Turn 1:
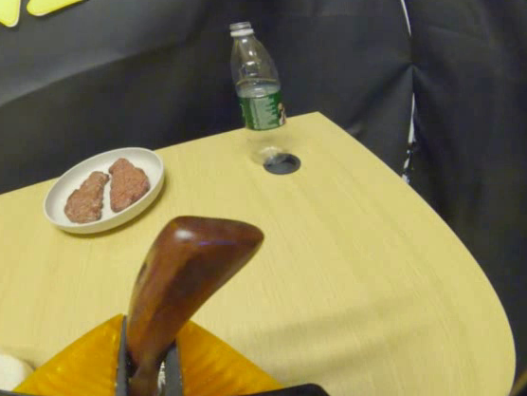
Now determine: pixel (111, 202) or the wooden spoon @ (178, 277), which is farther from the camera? Pixel (111, 202).
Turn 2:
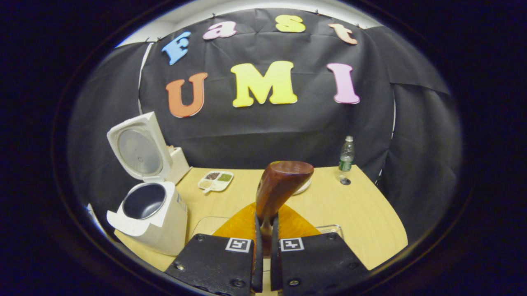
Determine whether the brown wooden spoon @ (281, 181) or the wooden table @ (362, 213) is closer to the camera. The brown wooden spoon.
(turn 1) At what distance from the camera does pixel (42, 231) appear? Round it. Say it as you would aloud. Thirty-six centimetres.
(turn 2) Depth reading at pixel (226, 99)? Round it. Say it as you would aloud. Sixty-eight centimetres.
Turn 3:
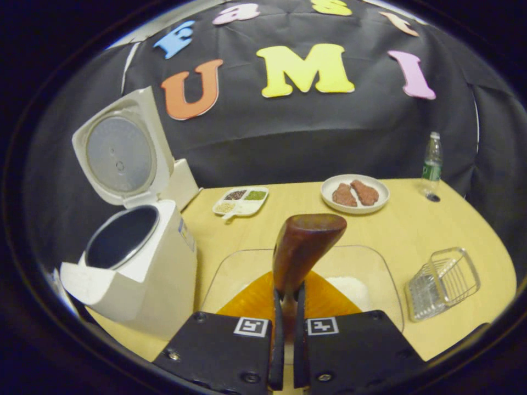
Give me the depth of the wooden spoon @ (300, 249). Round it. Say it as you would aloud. Eight centimetres.
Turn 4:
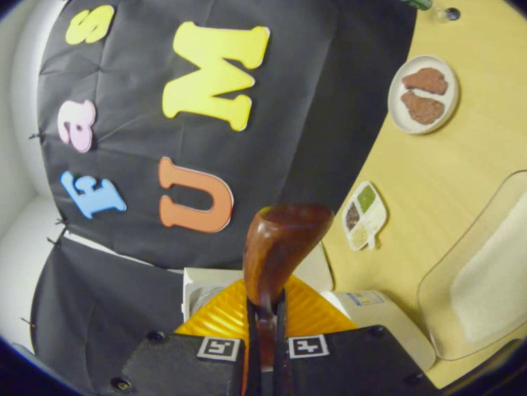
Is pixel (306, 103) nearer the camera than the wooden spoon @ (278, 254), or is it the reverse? The wooden spoon @ (278, 254).
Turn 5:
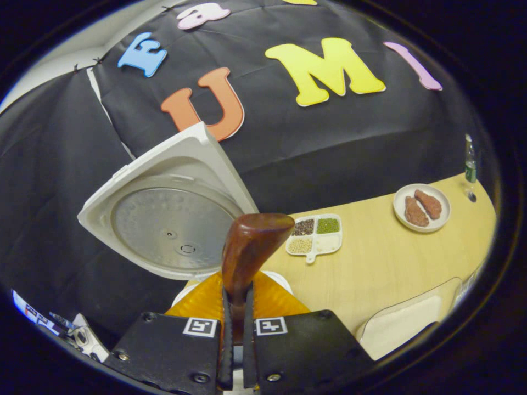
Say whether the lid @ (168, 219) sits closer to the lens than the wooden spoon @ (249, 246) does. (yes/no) No.
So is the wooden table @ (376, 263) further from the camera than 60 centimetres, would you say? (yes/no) No.
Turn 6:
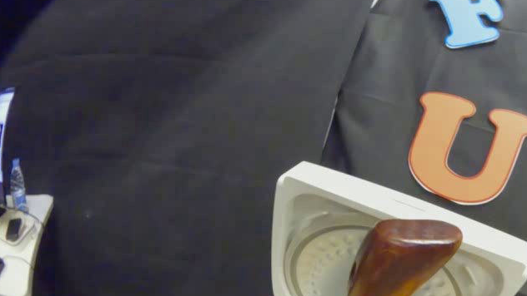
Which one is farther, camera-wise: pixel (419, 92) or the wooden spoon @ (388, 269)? Pixel (419, 92).
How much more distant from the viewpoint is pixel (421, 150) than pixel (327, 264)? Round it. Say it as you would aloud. Forty-one centimetres.
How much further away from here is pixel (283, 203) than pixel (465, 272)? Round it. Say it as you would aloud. Nine centimetres.
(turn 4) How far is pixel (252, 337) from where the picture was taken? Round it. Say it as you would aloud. Seven centimetres.
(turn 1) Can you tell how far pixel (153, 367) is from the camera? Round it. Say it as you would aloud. Ten centimetres.
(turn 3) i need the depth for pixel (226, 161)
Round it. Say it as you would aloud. Seventy-two centimetres.
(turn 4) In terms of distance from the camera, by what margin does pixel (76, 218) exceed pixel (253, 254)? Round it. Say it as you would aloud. Sixty-nine centimetres.
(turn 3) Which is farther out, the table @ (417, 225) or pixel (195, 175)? Pixel (195, 175).
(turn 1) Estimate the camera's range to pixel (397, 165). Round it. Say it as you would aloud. Ninety-two centimetres.
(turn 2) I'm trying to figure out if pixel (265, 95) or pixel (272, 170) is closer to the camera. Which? Pixel (272, 170).
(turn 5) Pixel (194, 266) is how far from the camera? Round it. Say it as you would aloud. Twenty-four centimetres.
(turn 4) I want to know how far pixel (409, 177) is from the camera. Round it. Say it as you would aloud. Forty-one centimetres.
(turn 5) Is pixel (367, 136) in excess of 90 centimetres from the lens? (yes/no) No.
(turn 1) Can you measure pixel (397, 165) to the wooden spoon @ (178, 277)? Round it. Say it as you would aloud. Ninety-seven centimetres.
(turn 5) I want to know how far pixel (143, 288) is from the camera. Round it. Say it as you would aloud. Seventy-three centimetres.
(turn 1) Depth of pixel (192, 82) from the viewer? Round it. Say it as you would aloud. Fifty-eight centimetres.
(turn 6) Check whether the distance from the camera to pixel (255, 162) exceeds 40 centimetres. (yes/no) Yes.
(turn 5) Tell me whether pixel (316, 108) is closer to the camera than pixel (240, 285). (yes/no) No.
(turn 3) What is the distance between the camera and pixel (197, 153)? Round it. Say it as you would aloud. Seventy-two centimetres.
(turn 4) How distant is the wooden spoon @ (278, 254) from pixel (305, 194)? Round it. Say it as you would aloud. Sixty-nine centimetres.
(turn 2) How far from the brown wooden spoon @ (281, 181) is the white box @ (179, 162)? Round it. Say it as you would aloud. Seventy-three centimetres.
